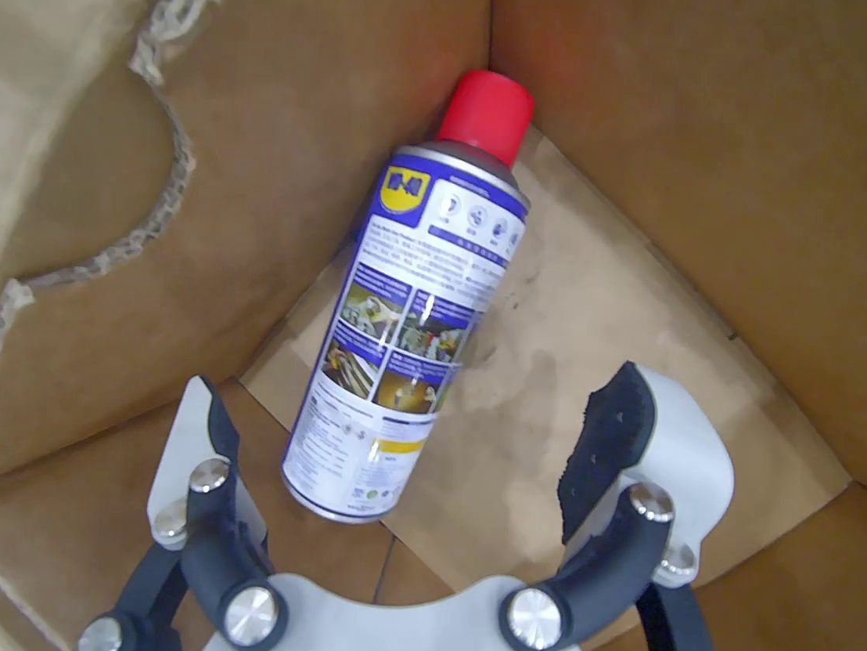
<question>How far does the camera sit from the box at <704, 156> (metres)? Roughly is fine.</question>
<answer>Around 0.10 metres.</answer>
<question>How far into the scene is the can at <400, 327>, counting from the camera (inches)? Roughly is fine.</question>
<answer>Around 6 inches.</answer>
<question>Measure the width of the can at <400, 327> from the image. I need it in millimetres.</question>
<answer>Around 58 millimetres.</answer>
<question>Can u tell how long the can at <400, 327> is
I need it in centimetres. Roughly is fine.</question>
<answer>Around 20 centimetres.</answer>
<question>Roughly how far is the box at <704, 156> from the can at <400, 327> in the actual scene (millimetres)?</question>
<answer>Around 111 millimetres.</answer>
